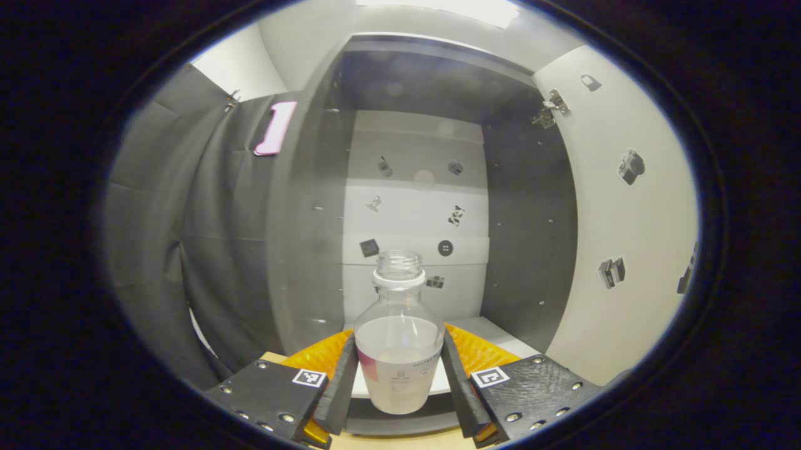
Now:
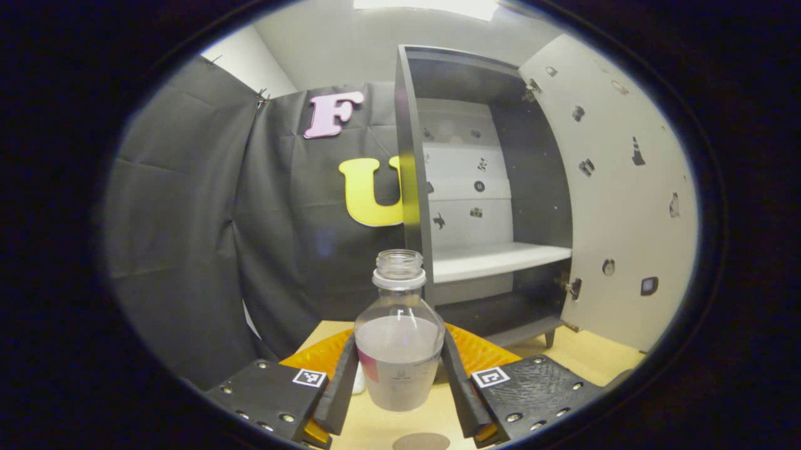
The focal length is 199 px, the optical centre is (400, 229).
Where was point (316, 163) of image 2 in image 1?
[261, 187]
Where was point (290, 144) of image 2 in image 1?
[238, 161]
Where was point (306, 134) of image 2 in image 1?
[257, 149]
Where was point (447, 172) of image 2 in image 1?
[402, 227]
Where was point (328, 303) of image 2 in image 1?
[268, 337]
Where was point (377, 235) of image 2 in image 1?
hidden
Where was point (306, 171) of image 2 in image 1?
[249, 196]
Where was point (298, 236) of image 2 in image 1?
[238, 271]
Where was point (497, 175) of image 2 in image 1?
[474, 232]
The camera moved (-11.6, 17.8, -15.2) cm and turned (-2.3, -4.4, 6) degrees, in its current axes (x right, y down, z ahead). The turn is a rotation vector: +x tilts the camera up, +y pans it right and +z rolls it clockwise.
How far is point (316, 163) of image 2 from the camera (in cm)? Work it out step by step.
In image 1: (261, 187)
Lens distortion: too large to triangulate
Estimated depth ~ 76.5 cm
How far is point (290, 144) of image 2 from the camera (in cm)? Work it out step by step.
In image 1: (238, 161)
Lens distortion: too large to triangulate
Estimated depth ~ 75.9 cm
